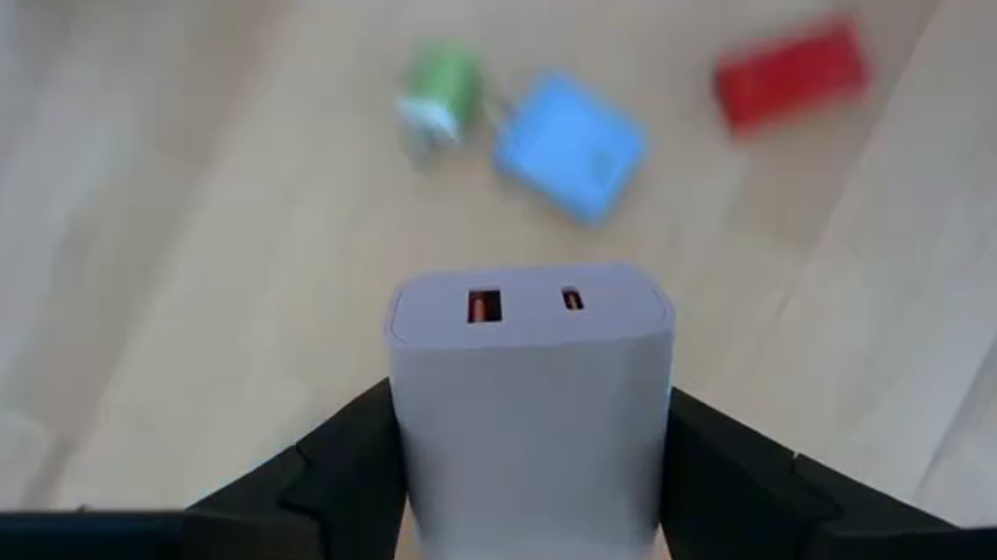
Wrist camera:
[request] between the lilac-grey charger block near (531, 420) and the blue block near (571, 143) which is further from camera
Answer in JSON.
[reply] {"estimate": "blue block"}
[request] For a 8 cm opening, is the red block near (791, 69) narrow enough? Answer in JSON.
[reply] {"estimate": true}
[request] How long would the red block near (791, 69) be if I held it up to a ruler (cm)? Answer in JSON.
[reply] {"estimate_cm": 6.4}
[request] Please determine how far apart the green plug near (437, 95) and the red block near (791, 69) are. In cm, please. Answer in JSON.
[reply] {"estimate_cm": 16.1}
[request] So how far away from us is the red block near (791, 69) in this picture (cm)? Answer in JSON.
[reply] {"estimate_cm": 25.7}
